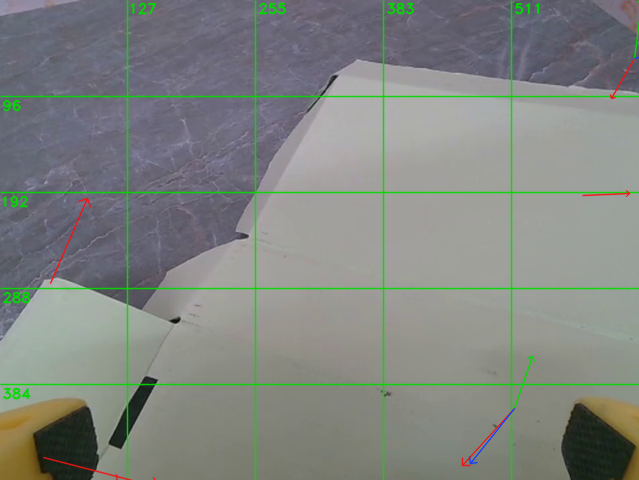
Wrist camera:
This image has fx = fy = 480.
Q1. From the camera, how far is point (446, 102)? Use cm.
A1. about 20.7 centimeters

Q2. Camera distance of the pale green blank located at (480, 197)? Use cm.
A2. about 17.3 centimeters

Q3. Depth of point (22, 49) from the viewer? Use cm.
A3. about 33.7 centimeters

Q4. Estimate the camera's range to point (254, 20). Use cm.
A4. about 33.2 centimeters

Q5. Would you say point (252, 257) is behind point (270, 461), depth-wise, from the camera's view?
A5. yes

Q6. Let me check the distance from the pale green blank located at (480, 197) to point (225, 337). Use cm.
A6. about 10.3 centimeters

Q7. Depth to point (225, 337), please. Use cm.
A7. about 14.5 centimeters

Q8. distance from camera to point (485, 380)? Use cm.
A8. about 13.1 centimeters

